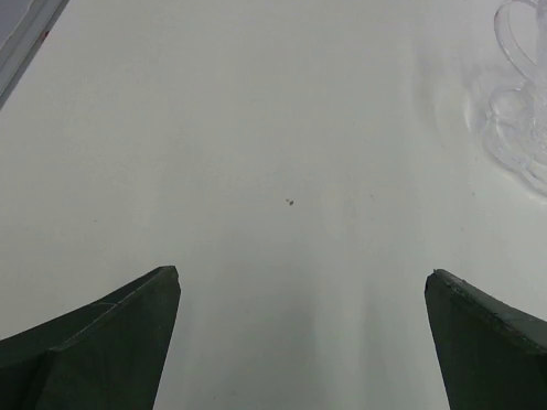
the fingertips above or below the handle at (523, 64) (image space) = below
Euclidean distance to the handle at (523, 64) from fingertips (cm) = 28.4
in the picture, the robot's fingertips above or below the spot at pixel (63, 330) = above
